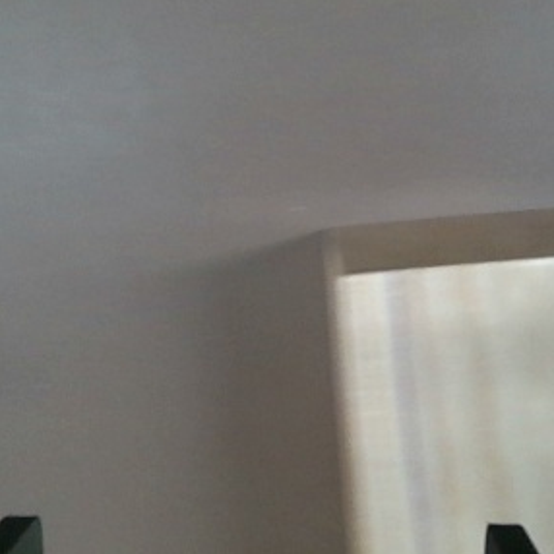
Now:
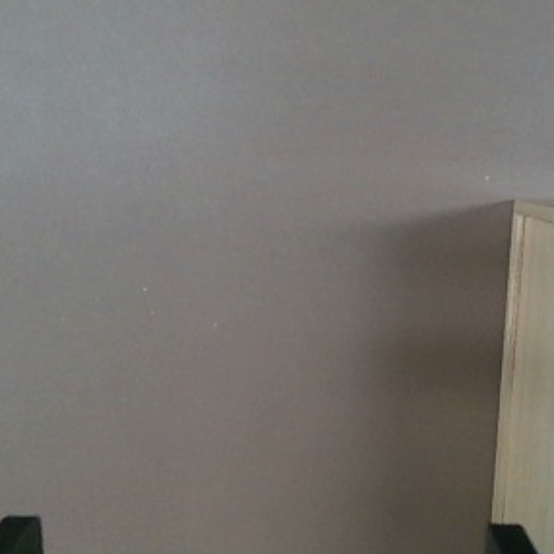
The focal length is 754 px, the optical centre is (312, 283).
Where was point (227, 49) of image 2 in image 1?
[8, 105]
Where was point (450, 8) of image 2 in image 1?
[233, 37]
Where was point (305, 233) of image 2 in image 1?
[116, 285]
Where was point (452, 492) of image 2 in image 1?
[308, 535]
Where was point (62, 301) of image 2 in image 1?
out of view
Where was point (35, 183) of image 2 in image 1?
out of view
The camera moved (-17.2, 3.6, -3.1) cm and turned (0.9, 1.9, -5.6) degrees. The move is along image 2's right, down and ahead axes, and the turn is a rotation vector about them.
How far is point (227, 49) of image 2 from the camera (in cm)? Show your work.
Same point in image 1: (8, 105)
Lens distortion: small
Corrected for the turn = (8, 105) rotated by (-0.9, -1.9, 5.6) degrees = (-2, 85)
Shift in x = -2 - 227 = -229 px
Pixels from centre = -2 - 312 = -314 px
Depth = (focal length · move right - pixels from centre · move ahead) / shift = (754 · (-17.2) - (-314) · (-3.1)) / (-229) = (-12968.8 - 973.4) / (-229) = -13942.2 / (-229) = 60.9 cm
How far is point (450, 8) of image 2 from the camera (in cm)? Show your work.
Same point in image 1: (233, 37)
Lens distortion: small
Corrected for the turn = (233, 37) rotated by (-0.9, -1.9, 5.6) degrees = (232, 41)
Shift in x = 232 - 450 = -218 px
Pixels from centre = 232 - 312 = -80 px
Depth = (focal length · move right - pixels from centre · move ahead) / shift = (754 · (-17.2) - (-80) · (-3.1)) / (-218) = (-12968.8 - 248) / (-218) = -13216.8 / (-218) = 60.6 cm
